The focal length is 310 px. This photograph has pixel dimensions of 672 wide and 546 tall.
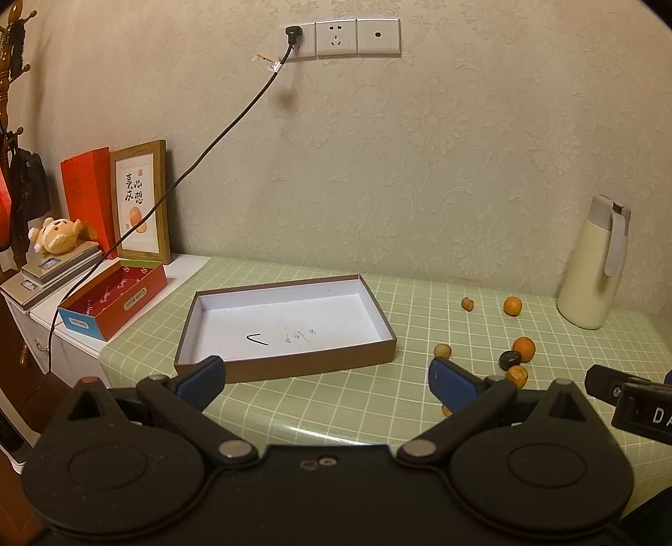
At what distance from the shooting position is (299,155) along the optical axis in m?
0.65

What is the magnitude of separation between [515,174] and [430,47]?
1.018ft

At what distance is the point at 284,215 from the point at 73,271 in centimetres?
68.7

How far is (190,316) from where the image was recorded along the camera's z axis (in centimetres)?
51.2

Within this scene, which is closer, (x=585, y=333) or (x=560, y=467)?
(x=560, y=467)

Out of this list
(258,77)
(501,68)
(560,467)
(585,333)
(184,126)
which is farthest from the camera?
(184,126)

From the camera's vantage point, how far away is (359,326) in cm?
54.4

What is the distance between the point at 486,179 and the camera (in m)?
0.56

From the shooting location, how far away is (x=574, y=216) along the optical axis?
52.3 cm

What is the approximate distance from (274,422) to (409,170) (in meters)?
0.53

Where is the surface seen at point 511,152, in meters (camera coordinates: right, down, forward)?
(0.365, -0.266, 0.515)

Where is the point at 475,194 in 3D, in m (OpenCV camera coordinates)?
(0.300, -0.186, 0.581)

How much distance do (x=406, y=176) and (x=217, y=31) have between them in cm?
57.4

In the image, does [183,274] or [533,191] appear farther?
[183,274]

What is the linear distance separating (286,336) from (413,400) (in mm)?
235

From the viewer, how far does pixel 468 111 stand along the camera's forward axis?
505mm

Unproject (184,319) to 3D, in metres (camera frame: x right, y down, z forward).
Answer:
(-0.286, 0.068, 0.563)

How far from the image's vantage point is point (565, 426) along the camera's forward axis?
0.06m

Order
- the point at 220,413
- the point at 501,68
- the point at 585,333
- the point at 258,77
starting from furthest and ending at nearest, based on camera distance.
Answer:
the point at 258,77, the point at 585,333, the point at 501,68, the point at 220,413

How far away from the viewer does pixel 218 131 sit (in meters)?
0.66

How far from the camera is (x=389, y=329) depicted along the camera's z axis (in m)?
0.47

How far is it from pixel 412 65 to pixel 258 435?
27.23 inches

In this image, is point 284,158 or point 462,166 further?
point 284,158
